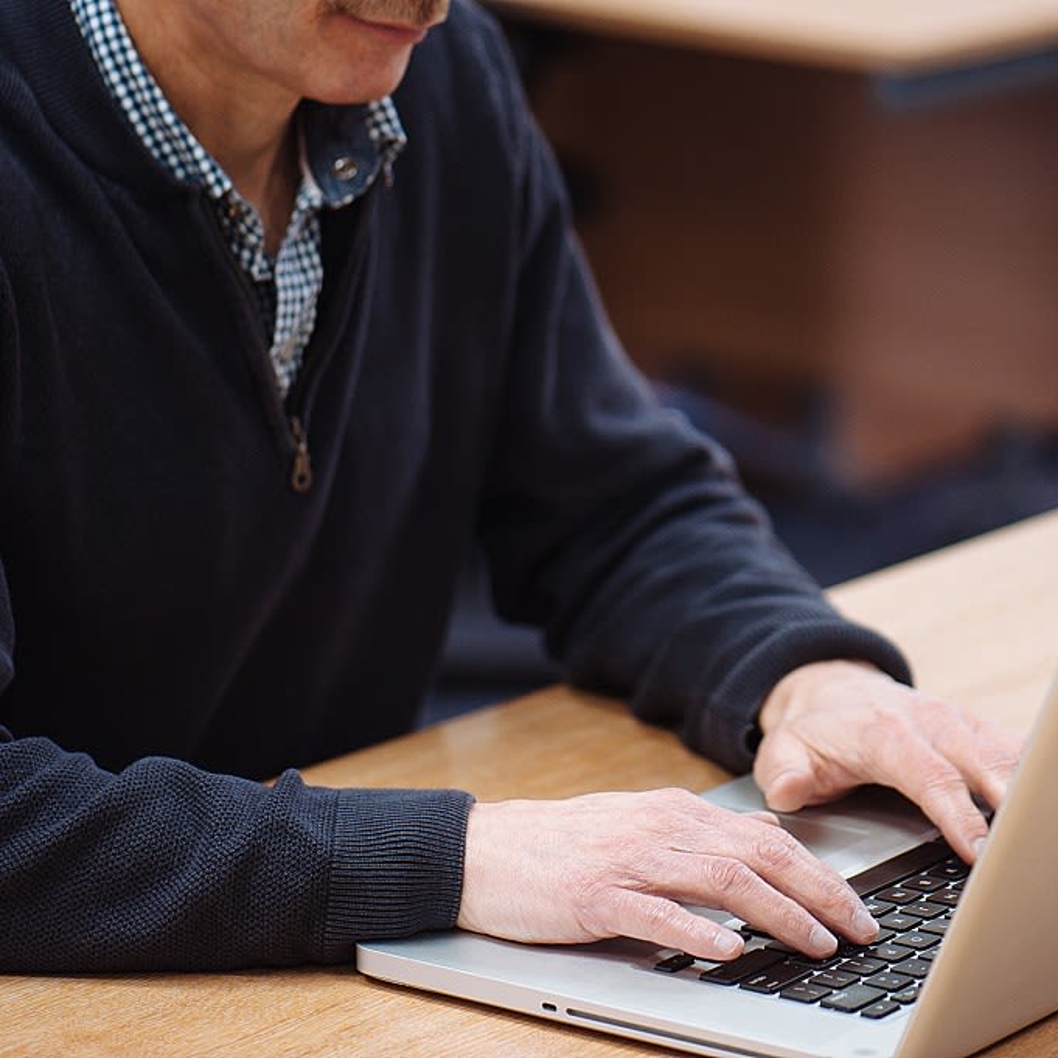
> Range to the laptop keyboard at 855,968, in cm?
152.0 cm
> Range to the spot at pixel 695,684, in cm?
185.2 cm
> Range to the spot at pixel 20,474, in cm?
173.0 cm
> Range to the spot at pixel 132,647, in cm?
184.3 cm
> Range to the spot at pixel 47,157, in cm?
173.7 cm
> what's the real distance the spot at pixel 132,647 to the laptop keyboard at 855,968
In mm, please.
515 mm
